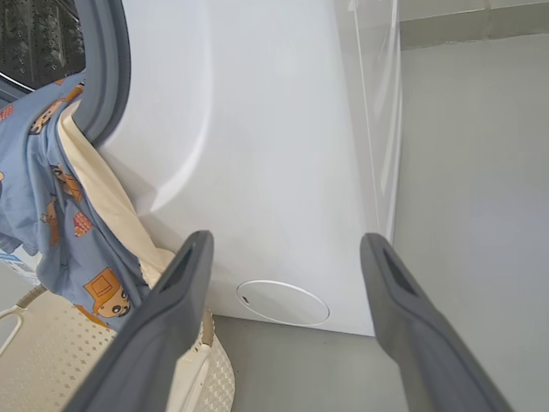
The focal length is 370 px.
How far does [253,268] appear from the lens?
39.0 centimetres

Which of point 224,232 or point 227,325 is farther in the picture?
point 227,325

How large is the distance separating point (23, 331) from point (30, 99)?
29.5cm

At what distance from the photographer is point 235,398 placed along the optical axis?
464 millimetres

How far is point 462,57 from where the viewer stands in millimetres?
767

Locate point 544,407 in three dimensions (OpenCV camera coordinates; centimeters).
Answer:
(26.3, 19.6, 36.5)

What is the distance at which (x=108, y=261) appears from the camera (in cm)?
35.9

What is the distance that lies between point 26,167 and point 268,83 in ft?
0.802

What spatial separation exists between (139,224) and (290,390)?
0.876 feet

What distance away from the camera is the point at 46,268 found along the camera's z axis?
34.4cm

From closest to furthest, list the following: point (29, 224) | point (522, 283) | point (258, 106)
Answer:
point (258, 106), point (29, 224), point (522, 283)

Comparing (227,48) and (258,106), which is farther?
(258,106)

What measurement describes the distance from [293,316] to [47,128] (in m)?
0.330

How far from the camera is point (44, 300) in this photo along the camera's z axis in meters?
0.478

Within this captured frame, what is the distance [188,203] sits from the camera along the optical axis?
32.4cm

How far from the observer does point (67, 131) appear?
0.314 meters

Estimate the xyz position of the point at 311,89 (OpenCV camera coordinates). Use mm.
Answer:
(21, -65, 205)

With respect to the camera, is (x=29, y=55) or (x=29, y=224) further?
(x=29, y=55)

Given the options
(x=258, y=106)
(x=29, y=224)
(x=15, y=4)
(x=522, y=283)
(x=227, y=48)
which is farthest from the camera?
(x=15, y=4)

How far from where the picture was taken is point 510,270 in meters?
0.459

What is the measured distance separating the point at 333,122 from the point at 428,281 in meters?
0.341

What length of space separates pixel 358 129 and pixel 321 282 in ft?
0.627

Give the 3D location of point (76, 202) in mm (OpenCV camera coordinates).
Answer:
(-180, -4, 343)
